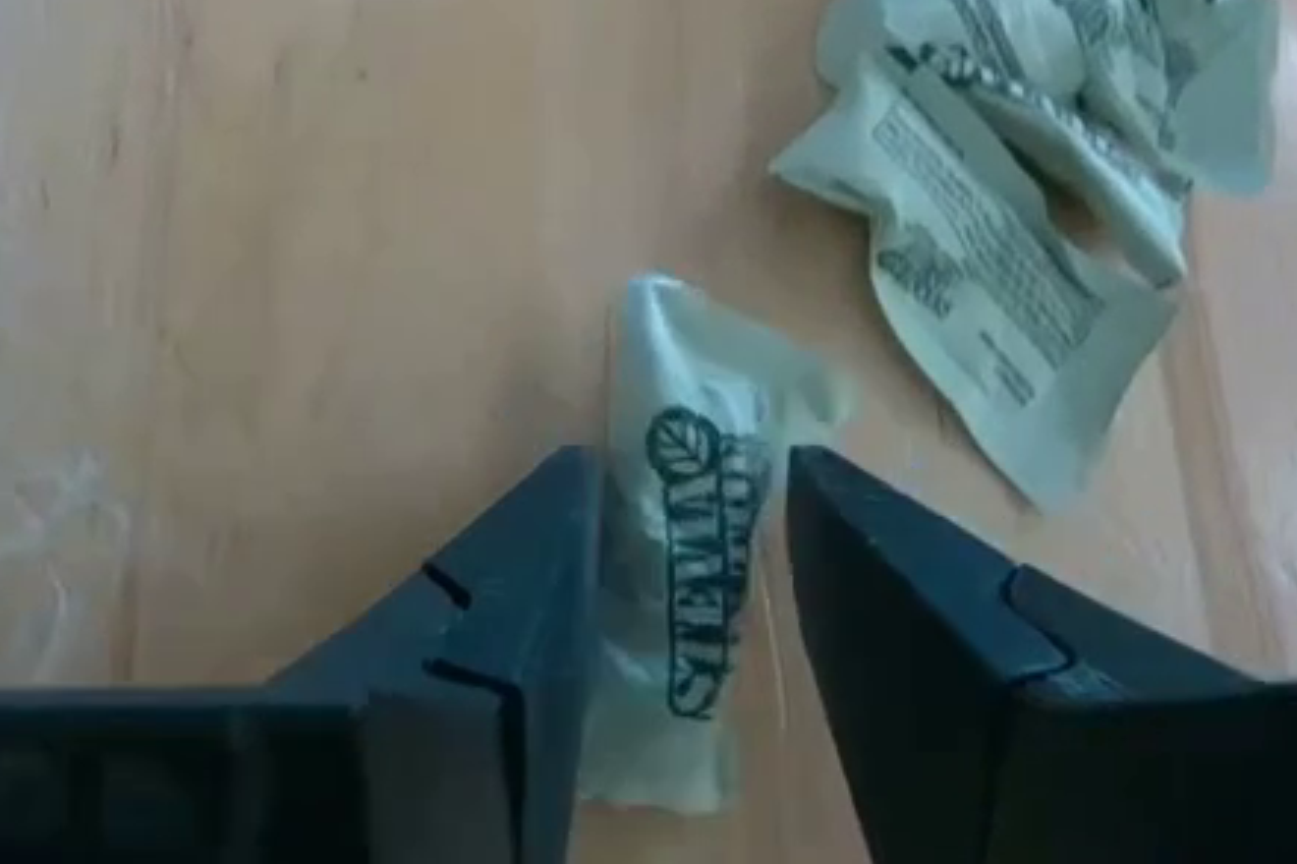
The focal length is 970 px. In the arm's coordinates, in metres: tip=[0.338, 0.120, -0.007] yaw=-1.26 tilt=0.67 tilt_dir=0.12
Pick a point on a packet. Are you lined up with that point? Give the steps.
Packet: pixel (723, 396)
Spot straight below the gripper: (714, 497)
Error right in the image ≈ -0.001 m
Error up in the image ≈ 0.010 m
Image right, in the arm's axes = (cos(yaw), sin(yaw)) = (cos(-1.26), sin(-1.26)) = (0.306, -0.952)
Image up, in the arm's axes = (-sin(yaw), cos(yaw)) = (0.952, 0.306)
Move = error right · image right + error up · image up = -0.001 · (0.306, -0.952) + 0.010 · (0.952, 0.306) = (0.009, 0.004) m
Goal = tip + move = (0.338, 0.120) + (0.009, 0.004) = (0.347, 0.124) m
Length of the move = √(0.009² + 0.004²) = 0.010 m
Lined up (within 0.02 m)? 0.010 < 0.02, so yes
